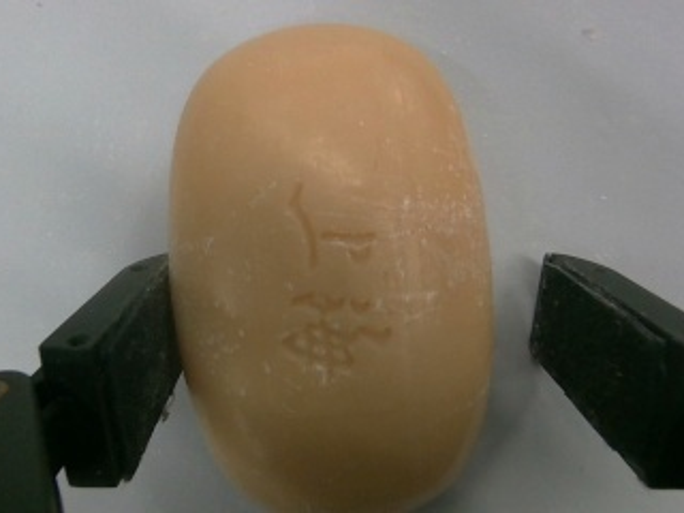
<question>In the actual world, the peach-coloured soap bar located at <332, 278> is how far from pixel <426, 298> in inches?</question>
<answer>0.5in.</answer>
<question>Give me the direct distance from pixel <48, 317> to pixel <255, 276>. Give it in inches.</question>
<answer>2.4in.</answer>
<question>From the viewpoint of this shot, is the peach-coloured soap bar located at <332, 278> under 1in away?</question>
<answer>Nope.</answer>
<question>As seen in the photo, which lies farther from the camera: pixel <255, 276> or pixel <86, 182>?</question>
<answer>Pixel <86, 182>.</answer>
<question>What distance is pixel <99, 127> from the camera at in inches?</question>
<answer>3.8in.</answer>
